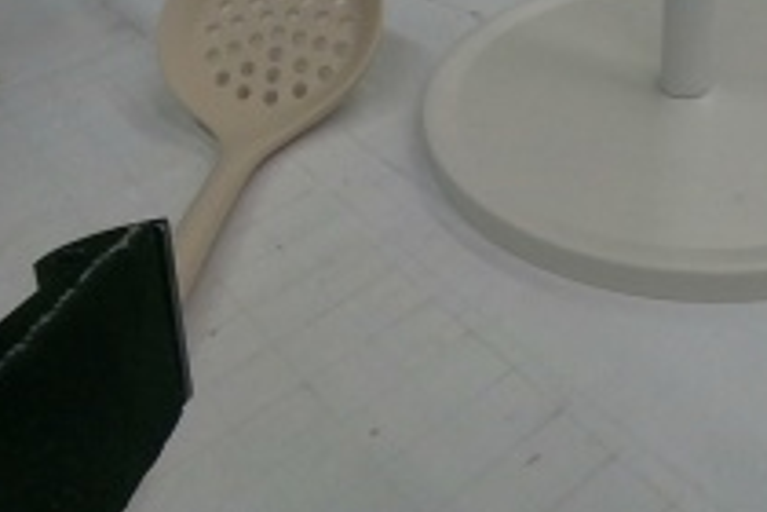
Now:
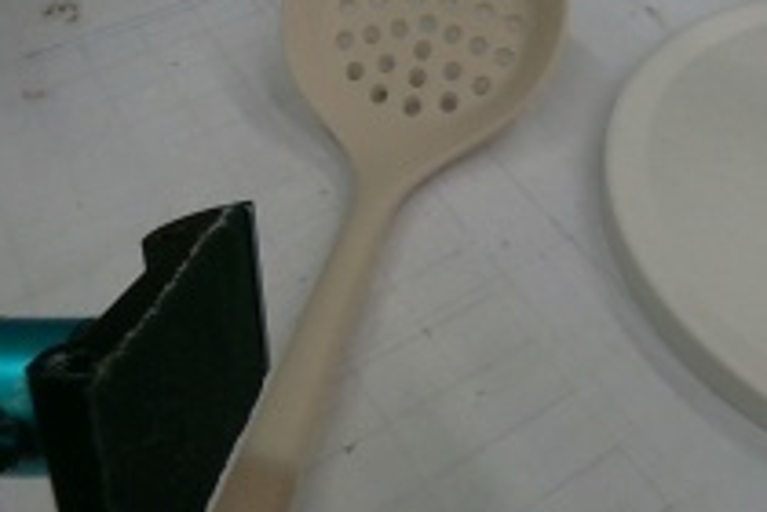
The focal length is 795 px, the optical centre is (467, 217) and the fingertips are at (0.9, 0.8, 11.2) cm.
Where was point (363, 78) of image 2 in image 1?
[229, 82]
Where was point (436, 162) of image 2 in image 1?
[288, 131]
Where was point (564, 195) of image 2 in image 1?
[396, 143]
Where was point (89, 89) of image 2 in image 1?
[4, 127]
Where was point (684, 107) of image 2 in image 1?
[489, 67]
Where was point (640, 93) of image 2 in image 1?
[455, 63]
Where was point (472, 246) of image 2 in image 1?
[320, 187]
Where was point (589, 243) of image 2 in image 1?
[415, 172]
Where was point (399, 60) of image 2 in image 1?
[258, 64]
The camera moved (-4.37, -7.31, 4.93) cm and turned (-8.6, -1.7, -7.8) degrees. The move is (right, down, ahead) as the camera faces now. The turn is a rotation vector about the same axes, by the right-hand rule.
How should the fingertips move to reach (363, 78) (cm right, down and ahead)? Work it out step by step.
In image 1: (229, 82)
Lens distortion: small
Without the rotation = (229, 82) rotated by (8.6, 1.7, 7.8) degrees = (275, -74)
Parallax in y = -74 - 78 = -152 px
Pixels from centre = -74 - 217 = -291 px
Depth = (focal length · move down - pixels from centre · move ahead) / parallax = (795 · (-7.31) - (-291) · 4.93) / (-152) = (-5811.45 - (-1434.63)) / (-152) = -4376.82 / (-152) = 28.8 cm
Right of the camera = (x - centre x) · depth / focal length = (363 - 467) · 28.8 / 795 = -3.8 cm
Down from the camera = (y - centre y) · depth / focal length = (78 - 217) · 28.8 / 795 = -5.0 cm
Offset = (right, down, depth) - fingertips = (-3.8, -5.0, 28.8) - (0.9, 0.8, 11.2) = (-4.7, -5.8, 17.6) cm
Between the fingers? no
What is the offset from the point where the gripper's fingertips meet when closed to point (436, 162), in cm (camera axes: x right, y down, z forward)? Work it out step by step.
In image 1: (288, 131)
Lens distortion: small
Without the rotation = (288, 131) rotated by (8.6, 1.7, 7.8) degrees = (329, -14)
Parallax in y = -14 - 162 = -176 px
Pixels from centre = -14 - 217 = -231 px
Depth = (focal length · move down - pixels from centre · move ahead) / parallax = (795 · (-7.31) - (-231) · 4.93) / (-176) = (-5811.45 - (-1138.83)) / (-176) = -4672.62 / (-176) = 26.5 cm
Right of the camera = (x - centre x) · depth / focal length = (436 - 467) · 26.5 / 795 = -1.0 cm
Down from the camera = (y - centre y) · depth / focal length = (162 - 217) · 26.5 / 795 = -1.8 cm
Offset = (right, down, depth) - fingertips = (-1.0, -1.8, 26.5) - (0.9, 0.8, 11.2) = (-1.9, -2.6, 15.3) cm
Between the fingers? no
